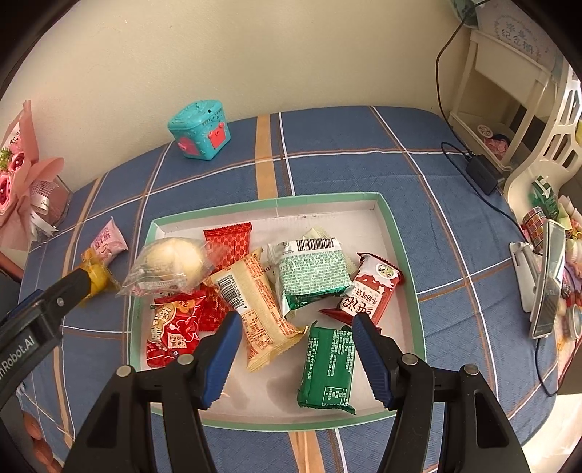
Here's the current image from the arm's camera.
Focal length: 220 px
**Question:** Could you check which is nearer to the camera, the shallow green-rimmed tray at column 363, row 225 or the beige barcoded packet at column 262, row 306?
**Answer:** the beige barcoded packet

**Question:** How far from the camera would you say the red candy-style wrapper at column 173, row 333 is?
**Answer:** 17.4 cm

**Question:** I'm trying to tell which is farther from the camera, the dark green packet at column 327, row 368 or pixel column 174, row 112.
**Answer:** pixel column 174, row 112

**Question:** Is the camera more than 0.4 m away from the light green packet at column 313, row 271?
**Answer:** no

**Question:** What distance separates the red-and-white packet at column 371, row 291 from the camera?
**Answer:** 19.4 cm

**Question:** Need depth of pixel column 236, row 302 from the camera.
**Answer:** 17.8 cm

